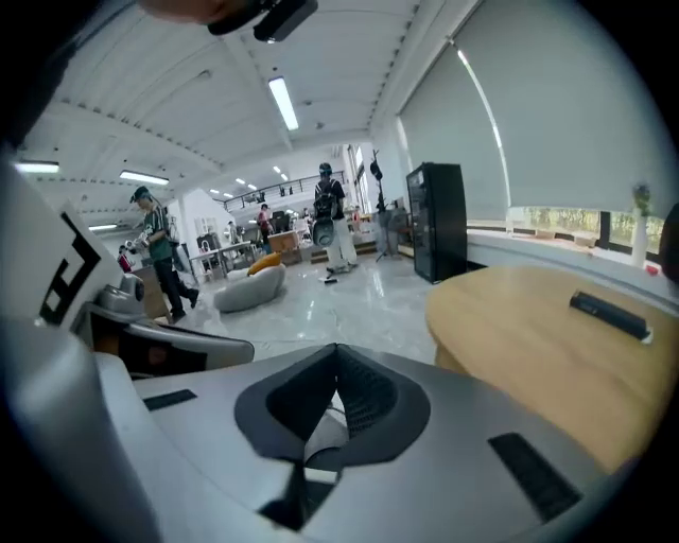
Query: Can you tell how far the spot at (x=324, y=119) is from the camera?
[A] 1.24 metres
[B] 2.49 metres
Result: B
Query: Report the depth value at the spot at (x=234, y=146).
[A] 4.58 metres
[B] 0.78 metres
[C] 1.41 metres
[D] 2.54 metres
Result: D
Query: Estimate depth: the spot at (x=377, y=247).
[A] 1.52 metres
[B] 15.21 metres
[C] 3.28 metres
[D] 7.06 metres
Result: C
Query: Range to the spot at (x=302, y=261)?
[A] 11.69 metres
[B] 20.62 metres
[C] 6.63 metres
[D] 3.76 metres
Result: D
